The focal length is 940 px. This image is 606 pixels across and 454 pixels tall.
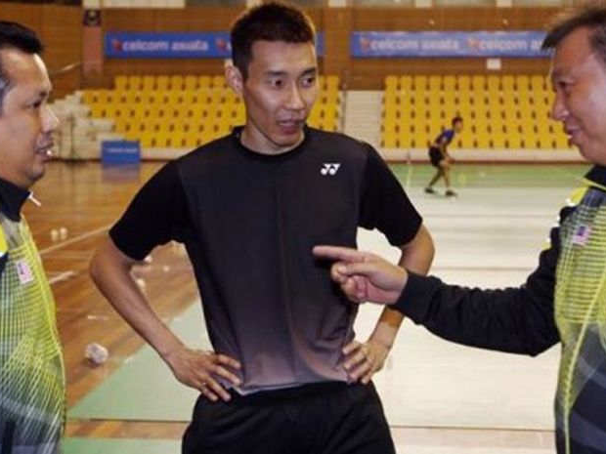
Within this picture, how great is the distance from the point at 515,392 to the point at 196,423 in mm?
3907

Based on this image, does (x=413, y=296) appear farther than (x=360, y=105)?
No

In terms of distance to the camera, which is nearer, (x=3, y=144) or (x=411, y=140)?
(x=3, y=144)

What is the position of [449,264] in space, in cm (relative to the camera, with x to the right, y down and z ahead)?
(168, 43, 1081)

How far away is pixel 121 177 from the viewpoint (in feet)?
73.7

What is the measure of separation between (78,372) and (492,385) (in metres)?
2.92

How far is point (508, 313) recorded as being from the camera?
8.20 ft

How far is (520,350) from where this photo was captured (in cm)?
251

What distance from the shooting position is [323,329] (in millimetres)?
2871

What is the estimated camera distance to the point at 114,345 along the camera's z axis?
24.7 ft

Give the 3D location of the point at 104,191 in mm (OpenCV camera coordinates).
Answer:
(-4057, -718, 19212)

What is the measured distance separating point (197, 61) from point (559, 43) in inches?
1128

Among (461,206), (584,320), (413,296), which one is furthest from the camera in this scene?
(461,206)

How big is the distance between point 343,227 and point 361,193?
5.9 inches

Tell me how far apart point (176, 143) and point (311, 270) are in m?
26.0

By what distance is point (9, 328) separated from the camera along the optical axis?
219cm

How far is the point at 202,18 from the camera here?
29.7 m

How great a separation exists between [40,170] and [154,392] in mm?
4149

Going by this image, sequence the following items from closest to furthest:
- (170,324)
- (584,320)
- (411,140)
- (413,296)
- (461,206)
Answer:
(584,320), (413,296), (170,324), (461,206), (411,140)

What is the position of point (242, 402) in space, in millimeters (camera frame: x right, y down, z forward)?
(-180, 527, 2821)

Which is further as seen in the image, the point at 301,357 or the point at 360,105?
the point at 360,105

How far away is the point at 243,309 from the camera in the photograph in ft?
9.35

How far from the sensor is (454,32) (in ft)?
94.9
